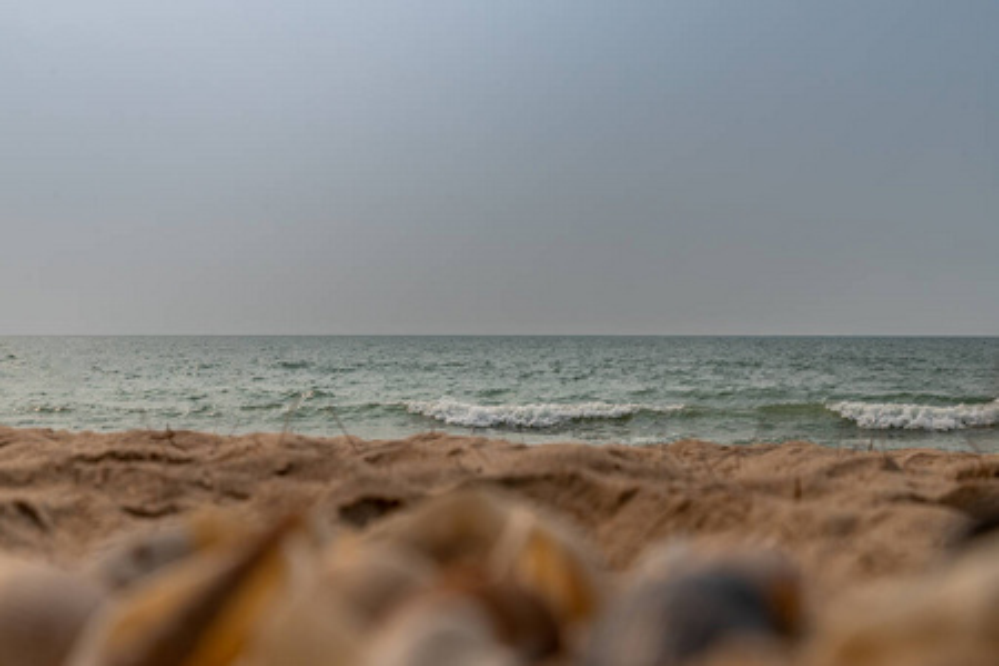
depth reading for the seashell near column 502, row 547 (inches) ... 6.0
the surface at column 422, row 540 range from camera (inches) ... 6.2
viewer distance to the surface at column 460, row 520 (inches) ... 6.2
